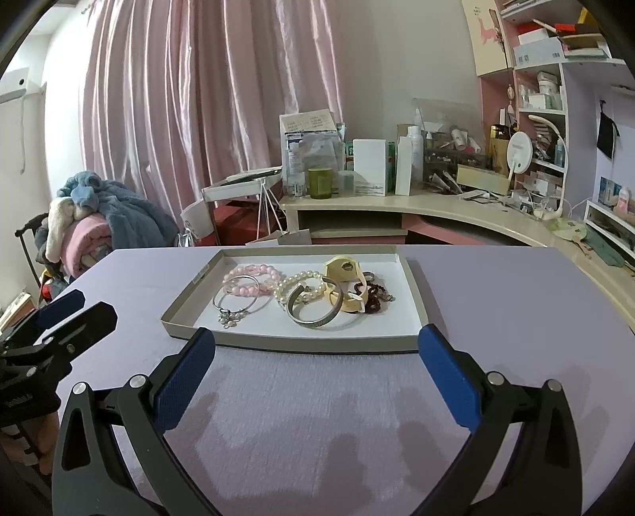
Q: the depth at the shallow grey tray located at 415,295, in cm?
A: The camera is separated from the shallow grey tray located at 415,295 by 26.6 centimeters.
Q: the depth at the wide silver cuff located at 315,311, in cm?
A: The camera is separated from the wide silver cuff located at 315,311 by 28.7 centimeters.
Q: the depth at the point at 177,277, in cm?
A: The camera is separated from the point at 177,277 by 38.2 centimeters.
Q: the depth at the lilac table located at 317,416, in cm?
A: The camera is separated from the lilac table located at 317,416 by 16.8 centimeters.
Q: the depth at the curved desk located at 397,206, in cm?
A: The camera is separated from the curved desk located at 397,206 by 68.7 centimeters.
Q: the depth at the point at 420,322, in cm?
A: The camera is separated from the point at 420,322 by 23.6 centimeters.
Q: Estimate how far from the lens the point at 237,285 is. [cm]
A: The depth of the point at 237,285 is 34.2 centimeters.
